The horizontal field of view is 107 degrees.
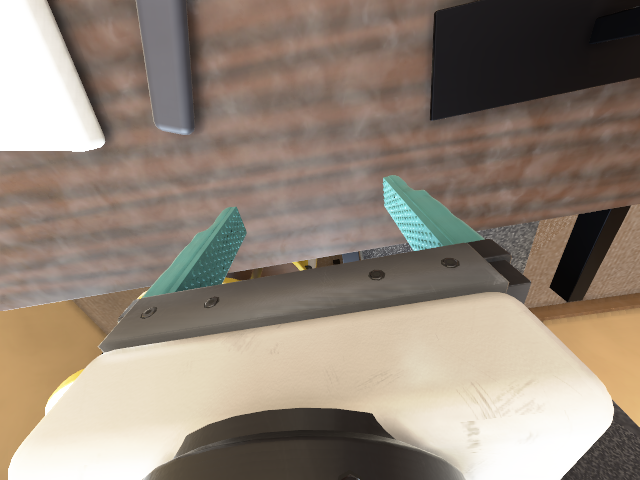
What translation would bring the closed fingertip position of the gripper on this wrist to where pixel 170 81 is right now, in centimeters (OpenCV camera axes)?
(-17.9, -17.1, 11.3)

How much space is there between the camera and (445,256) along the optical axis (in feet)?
0.23

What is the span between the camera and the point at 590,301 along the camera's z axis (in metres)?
1.59

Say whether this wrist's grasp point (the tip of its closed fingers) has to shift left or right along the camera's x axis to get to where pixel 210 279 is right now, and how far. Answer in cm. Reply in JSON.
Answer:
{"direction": "left", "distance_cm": 5.2}

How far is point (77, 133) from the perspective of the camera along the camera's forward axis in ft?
1.02

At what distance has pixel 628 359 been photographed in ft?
4.26

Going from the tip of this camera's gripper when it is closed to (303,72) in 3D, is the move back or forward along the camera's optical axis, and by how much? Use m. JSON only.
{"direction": "forward", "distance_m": 0.135}

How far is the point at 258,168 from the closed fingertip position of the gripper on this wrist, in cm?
23.6

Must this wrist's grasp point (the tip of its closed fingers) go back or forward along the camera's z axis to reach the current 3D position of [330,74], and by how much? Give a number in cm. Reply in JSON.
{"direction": "forward", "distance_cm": 13.7}

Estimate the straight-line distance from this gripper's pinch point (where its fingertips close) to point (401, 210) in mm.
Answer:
70

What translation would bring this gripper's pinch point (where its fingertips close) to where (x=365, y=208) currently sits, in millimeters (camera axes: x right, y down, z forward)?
(87, -30, 238)

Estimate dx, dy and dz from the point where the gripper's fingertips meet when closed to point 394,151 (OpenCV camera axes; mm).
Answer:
(123, -112, 189)

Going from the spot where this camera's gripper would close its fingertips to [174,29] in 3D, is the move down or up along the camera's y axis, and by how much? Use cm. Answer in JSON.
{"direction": "up", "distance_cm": 21.4}

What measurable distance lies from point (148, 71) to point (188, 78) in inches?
1.73

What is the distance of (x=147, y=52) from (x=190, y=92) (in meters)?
0.05

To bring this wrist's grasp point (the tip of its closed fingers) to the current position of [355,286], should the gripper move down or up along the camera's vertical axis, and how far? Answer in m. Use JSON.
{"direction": "down", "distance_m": 0.039}

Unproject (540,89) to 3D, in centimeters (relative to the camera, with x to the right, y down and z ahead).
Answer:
(30.0, -20.5, 32.5)

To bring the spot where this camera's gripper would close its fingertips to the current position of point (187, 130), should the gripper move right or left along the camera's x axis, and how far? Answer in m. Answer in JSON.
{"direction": "left", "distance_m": 0.176}

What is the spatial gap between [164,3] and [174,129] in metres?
0.13

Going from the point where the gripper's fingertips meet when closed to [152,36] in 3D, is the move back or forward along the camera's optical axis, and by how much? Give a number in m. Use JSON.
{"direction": "forward", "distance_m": 0.091}
